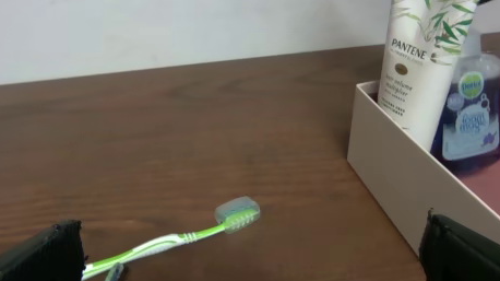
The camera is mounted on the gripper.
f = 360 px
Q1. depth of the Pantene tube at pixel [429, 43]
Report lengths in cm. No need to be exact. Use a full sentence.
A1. The estimated depth of the Pantene tube at pixel [429, 43] from the camera is 26 cm.

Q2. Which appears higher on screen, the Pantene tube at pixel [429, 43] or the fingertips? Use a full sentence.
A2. In the image, the Pantene tube at pixel [429, 43] appears higher than the fingertips.

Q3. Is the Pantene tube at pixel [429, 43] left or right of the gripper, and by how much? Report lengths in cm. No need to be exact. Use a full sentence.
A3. With respect to the gripper tips, the lateral displacement of the Pantene tube at pixel [429, 43] is 14 cm to the right.

